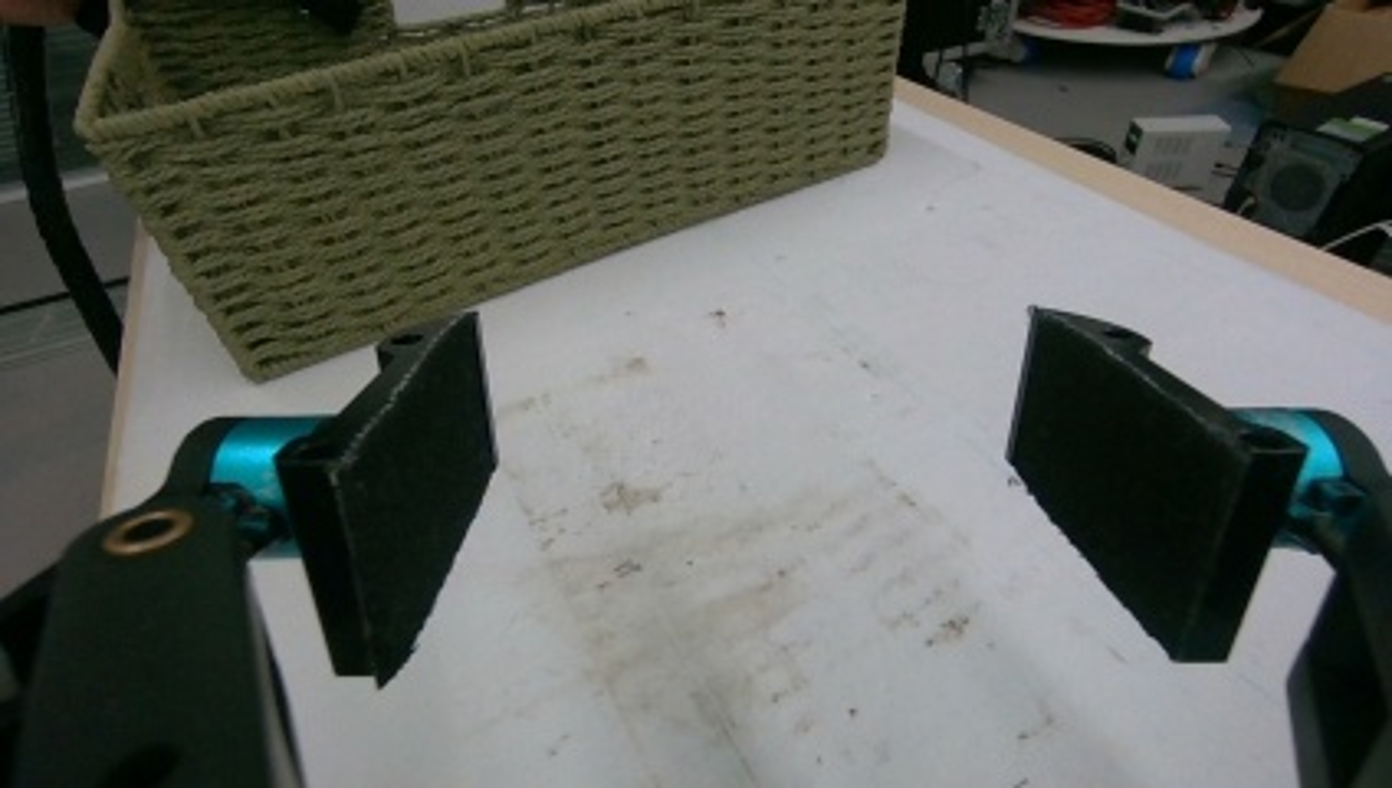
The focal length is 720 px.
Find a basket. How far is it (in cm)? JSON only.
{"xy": [497, 149], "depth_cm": 32.7}
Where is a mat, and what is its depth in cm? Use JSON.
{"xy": [789, 543], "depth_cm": 24.4}
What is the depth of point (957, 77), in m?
2.39
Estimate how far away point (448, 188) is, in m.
0.32
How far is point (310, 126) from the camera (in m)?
0.28
